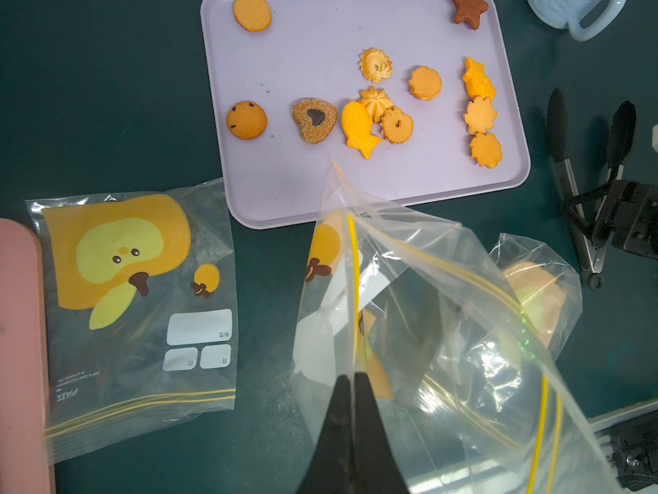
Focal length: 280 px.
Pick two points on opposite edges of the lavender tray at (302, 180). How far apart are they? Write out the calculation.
True span: about 38.2 cm
Opposite edges: (215, 117), (511, 74)
Span in the image = sqrt((511 - 215)^2 + (117 - 74)^2) = 299 px
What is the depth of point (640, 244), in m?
0.279
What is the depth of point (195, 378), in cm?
26.8
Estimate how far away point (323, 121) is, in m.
0.322
